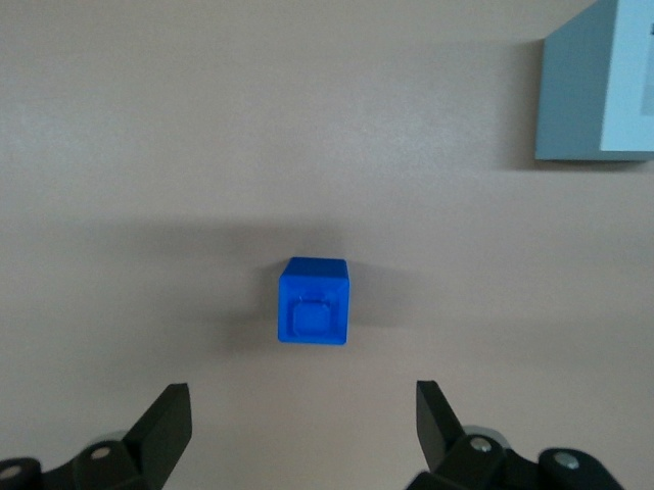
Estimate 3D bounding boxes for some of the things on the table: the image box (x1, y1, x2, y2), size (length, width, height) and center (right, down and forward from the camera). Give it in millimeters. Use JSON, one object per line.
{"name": "blue cube", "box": [278, 257, 349, 345], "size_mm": [46, 44, 73], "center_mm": [-8, 35, 283]}

